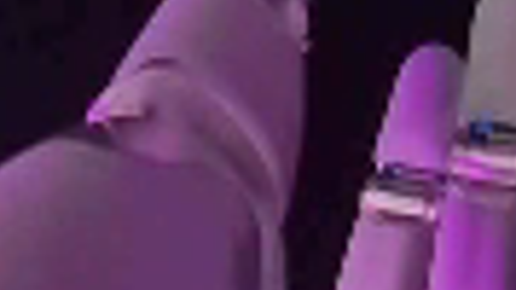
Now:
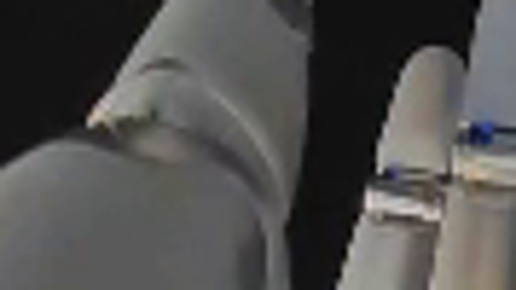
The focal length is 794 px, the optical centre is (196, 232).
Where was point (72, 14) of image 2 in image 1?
out of view
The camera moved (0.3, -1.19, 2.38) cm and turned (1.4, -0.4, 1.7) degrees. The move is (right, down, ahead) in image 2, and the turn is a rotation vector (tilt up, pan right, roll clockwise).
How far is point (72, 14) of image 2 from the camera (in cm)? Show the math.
Match in image 1: out of view, so can't triangulate
Depth ≈ 68.3 cm
